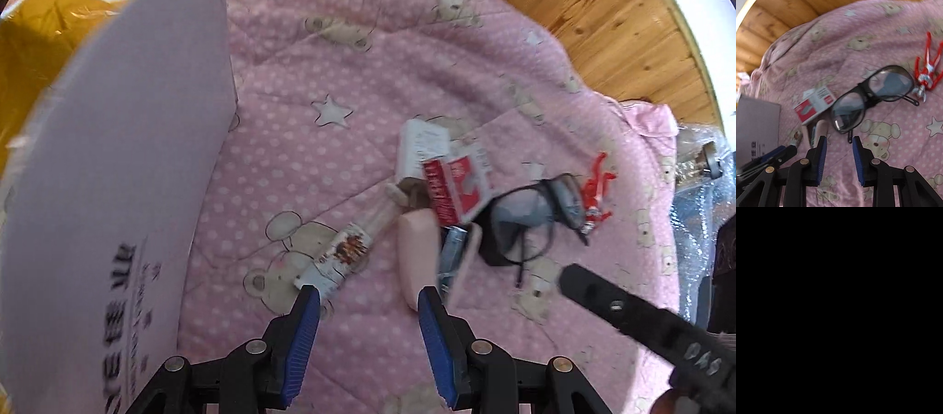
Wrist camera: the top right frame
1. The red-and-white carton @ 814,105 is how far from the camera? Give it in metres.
~0.185 metres
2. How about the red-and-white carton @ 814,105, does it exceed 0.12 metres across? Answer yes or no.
No
